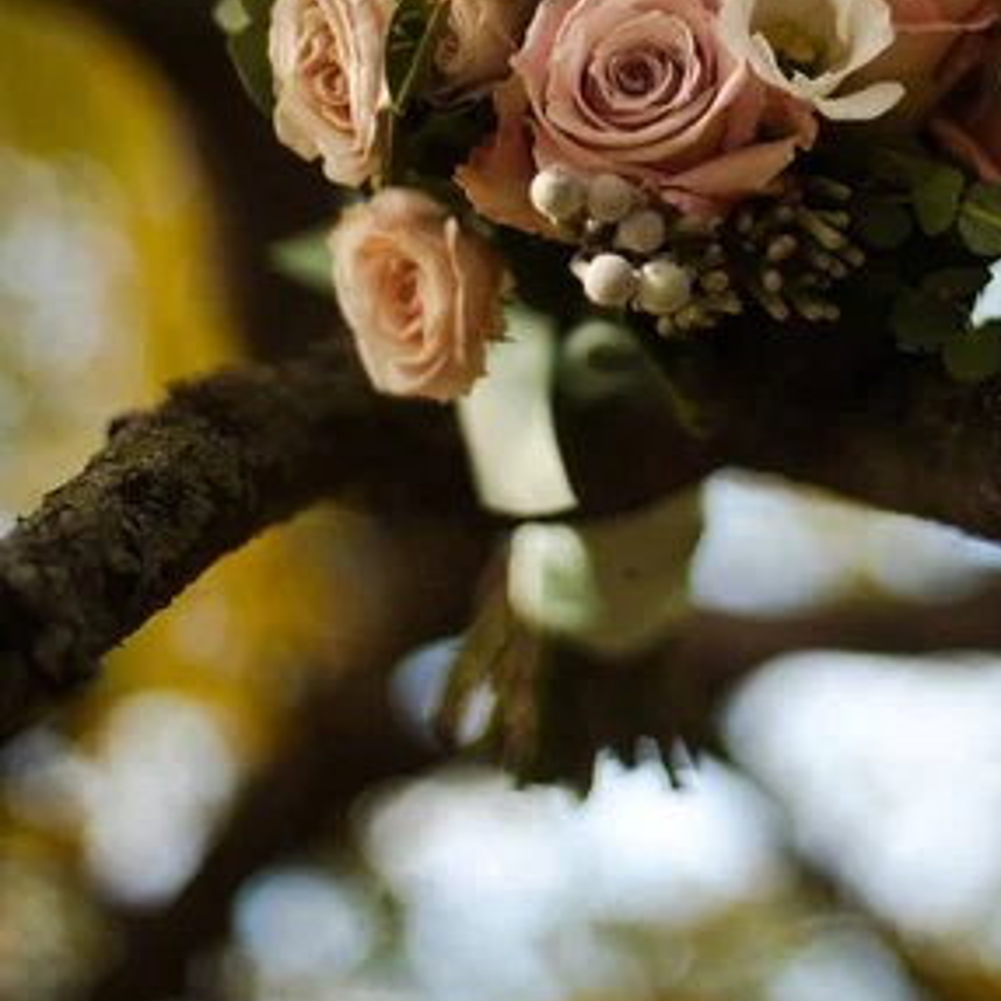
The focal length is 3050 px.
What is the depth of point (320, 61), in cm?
71.2
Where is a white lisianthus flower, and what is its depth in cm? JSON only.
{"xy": [806, 8], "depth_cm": 69.2}
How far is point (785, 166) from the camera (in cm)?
69.8
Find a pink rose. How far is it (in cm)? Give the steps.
Location: (656, 85)
Edge pixels: (537, 12), (782, 169)
Size in pixels = sqrt((782 - 537)**2 + (169 - 12)**2) = 291 px
Real size ~ 6.5 cm
Distance from the camera = focal length * real size / size in pixels = 3050 * 6.5 / 291 = 68.1 cm
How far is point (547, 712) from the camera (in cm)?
78.5
